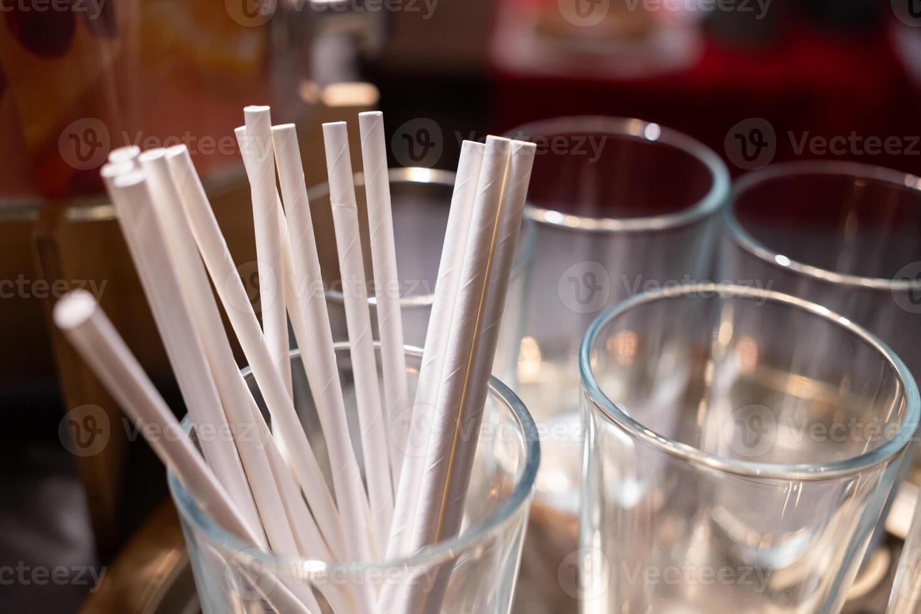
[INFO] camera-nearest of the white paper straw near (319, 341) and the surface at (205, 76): the white paper straw near (319, 341)
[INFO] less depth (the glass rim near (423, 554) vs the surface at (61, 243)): the glass rim near (423, 554)
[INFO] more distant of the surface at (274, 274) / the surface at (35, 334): the surface at (35, 334)
